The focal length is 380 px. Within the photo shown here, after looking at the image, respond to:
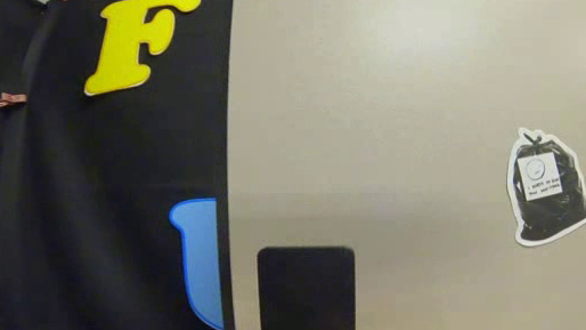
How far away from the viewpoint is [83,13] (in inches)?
30.07

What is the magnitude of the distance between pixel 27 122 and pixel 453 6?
88.2 cm

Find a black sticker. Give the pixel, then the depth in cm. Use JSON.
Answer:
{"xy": [548, 188], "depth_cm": 12.5}

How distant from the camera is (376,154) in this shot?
0.140m

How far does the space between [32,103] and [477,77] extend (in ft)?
2.970

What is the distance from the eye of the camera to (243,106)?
154 millimetres

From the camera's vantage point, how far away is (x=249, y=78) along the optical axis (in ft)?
0.513

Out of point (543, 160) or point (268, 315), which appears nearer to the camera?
point (268, 315)

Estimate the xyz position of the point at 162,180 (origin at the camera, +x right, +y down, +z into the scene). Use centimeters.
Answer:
(-25.7, 3.0, 69.3)

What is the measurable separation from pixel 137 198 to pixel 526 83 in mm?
688

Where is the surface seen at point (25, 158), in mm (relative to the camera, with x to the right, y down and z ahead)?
(-607, -46, 682)

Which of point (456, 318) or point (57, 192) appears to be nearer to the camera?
point (456, 318)

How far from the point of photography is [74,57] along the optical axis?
0.741 m

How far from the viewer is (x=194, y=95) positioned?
738 millimetres

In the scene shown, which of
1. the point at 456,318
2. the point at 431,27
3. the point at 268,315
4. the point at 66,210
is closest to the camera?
the point at 268,315

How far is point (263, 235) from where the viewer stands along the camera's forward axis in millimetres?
142

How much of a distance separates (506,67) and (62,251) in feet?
2.681

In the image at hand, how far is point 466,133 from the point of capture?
0.135 metres
